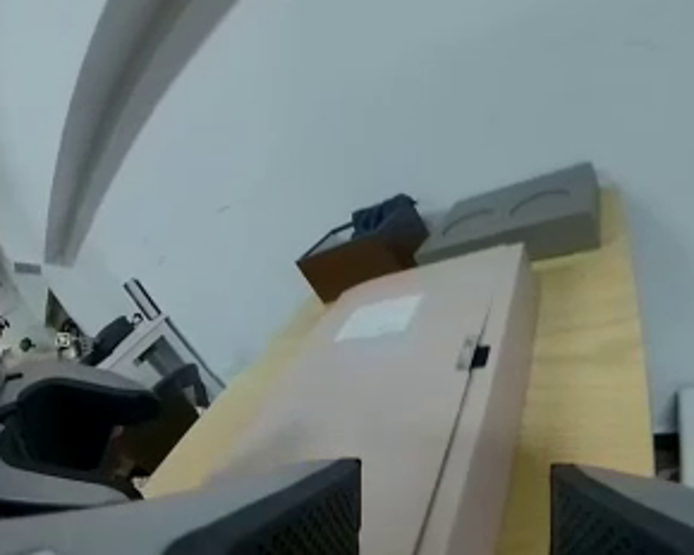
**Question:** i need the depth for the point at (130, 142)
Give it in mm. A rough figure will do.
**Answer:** 1180 mm

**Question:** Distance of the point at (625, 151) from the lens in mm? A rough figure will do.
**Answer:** 401 mm

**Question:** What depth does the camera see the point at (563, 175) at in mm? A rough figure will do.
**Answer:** 444 mm

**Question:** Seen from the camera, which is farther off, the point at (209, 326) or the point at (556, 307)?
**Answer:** the point at (209, 326)

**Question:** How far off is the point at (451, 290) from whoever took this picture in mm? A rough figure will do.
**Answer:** 330 mm

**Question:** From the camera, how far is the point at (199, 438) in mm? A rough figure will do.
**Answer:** 536 mm

